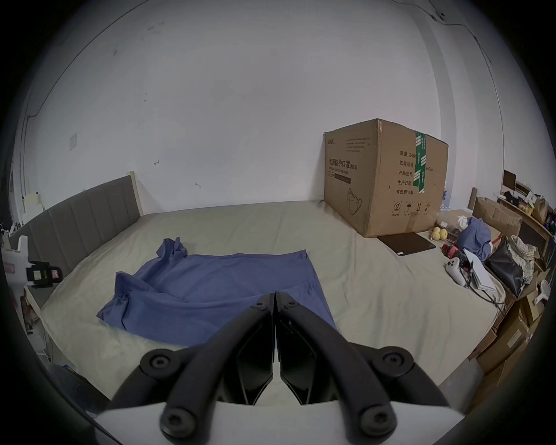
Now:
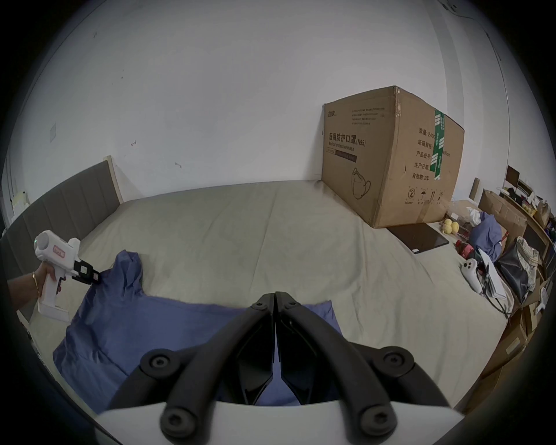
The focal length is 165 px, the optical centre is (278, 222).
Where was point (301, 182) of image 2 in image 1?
[305, 202]
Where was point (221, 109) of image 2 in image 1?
[236, 137]
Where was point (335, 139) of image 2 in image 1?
[334, 164]
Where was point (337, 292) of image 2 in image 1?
[330, 281]
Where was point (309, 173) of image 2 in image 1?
[313, 194]
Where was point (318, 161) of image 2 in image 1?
[321, 183]
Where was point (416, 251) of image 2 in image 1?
[401, 254]
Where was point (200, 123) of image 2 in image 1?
[218, 149]
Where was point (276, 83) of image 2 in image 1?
[283, 115]
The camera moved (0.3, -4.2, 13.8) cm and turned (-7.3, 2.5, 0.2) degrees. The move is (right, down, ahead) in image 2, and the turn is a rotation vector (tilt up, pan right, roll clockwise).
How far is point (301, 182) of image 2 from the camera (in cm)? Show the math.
Same point in image 1: (305, 202)
Lens distortion: small
Without the rotation = (305, 202) rotated by (7.3, -2.5, -0.2) degrees = (298, 180)
Parallax in x = 298 - 301 = -3 px, too small to triangulate
Depth ~ 97.8 cm
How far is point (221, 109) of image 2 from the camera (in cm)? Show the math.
Same point in image 1: (236, 137)
Lens distortion: too large to triangulate
Depth ~ 76.8 cm
